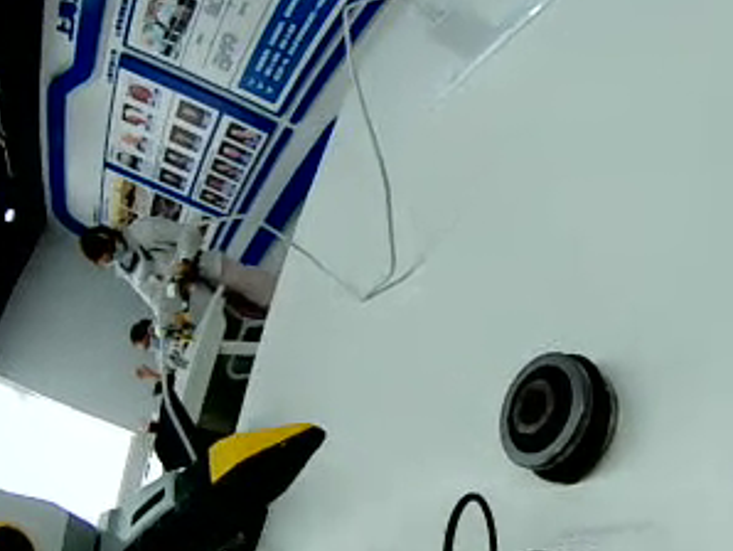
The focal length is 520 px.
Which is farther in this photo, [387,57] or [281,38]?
[281,38]

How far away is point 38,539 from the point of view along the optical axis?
0.165m

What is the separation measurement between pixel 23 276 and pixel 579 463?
16.288 feet

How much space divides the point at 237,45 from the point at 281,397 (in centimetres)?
238.4

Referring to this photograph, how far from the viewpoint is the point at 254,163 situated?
3.206 m

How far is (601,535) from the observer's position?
0.139 meters

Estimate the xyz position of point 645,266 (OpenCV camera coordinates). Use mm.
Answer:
(102, -5, 171)

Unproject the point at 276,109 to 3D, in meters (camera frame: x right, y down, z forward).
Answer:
(-0.523, -0.934, 2.813)

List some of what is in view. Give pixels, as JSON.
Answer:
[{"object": "rubber ring", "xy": [466, 505]}]

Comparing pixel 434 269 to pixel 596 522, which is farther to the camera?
pixel 434 269

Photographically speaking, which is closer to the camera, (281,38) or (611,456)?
(611,456)

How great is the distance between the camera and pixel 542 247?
23.8cm

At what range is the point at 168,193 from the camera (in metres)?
3.582

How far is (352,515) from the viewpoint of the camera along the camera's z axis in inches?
11.76

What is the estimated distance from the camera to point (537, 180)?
26.8 centimetres

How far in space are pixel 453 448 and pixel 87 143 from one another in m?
3.767

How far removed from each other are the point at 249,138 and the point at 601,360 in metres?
3.094

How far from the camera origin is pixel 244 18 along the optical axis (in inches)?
91.01
